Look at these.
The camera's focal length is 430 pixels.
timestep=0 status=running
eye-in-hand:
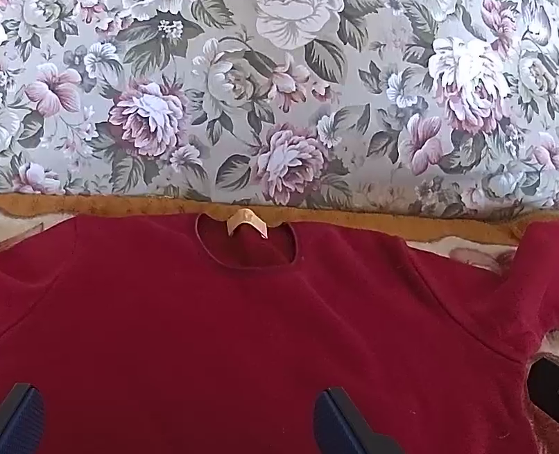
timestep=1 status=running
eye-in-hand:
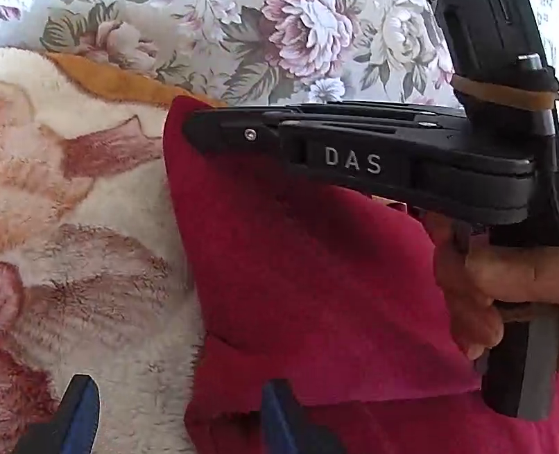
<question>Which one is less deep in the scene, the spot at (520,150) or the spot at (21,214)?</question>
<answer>the spot at (520,150)</answer>
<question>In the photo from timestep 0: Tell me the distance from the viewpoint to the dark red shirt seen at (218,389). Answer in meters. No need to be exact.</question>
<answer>around 0.24 meters</answer>
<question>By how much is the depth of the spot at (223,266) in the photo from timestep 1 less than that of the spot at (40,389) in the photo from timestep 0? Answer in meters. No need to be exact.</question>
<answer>0.03 meters</answer>
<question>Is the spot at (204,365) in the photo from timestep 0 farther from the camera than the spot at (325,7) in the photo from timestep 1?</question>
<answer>no</answer>
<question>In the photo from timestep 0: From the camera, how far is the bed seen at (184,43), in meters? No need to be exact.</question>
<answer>around 0.41 meters</answer>
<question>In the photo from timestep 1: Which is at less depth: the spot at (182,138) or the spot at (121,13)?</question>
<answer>the spot at (182,138)</answer>
